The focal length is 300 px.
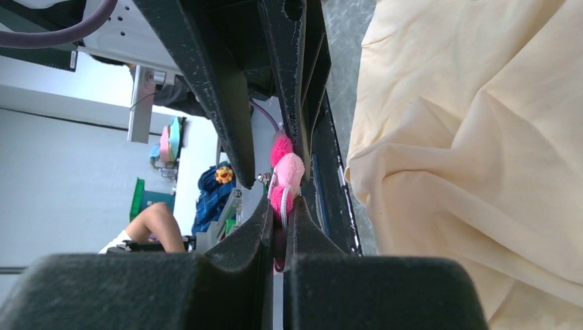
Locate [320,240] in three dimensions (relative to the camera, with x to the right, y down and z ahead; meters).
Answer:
(0.007, 0.022, 0.086)

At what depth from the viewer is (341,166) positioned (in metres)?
0.41

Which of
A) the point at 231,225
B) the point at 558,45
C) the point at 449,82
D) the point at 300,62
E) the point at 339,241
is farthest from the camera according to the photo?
the point at 231,225

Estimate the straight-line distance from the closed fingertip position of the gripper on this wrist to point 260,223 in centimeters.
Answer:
4.8

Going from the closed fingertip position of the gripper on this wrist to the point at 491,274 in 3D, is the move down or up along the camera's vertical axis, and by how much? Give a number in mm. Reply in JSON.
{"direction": "down", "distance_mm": 52}

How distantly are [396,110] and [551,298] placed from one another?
0.20 meters

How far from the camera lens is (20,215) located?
8.220 ft

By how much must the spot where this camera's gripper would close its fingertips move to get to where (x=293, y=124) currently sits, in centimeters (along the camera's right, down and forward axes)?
(0.4, -3.7, -1.2)

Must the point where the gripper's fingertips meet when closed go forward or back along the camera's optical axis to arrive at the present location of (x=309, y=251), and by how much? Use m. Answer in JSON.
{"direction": "back", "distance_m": 0.071}

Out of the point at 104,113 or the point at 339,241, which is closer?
the point at 339,241

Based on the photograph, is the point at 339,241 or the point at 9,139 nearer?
the point at 339,241

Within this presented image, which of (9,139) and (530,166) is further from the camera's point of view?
(9,139)

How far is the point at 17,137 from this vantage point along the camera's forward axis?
2.75 metres

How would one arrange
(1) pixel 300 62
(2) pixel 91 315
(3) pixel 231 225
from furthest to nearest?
(3) pixel 231 225, (1) pixel 300 62, (2) pixel 91 315

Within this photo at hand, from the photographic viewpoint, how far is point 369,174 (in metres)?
0.18

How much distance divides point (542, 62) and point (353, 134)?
0.698ft

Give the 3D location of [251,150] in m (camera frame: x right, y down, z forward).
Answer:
(-0.024, -0.007, 0.158)

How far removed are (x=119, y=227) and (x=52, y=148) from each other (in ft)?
3.33

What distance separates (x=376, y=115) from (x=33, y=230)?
322.4 cm

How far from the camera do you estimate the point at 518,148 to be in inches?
7.71

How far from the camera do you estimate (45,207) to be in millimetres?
2595

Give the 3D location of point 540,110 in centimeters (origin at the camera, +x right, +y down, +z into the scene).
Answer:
(15.5, -3.4, 18.8)

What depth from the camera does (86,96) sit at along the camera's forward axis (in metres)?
2.80

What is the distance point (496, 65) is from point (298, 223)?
7.74 inches

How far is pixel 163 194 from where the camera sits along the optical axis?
9.219ft

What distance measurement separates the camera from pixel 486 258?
0.18m

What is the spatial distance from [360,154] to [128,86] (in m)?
3.32
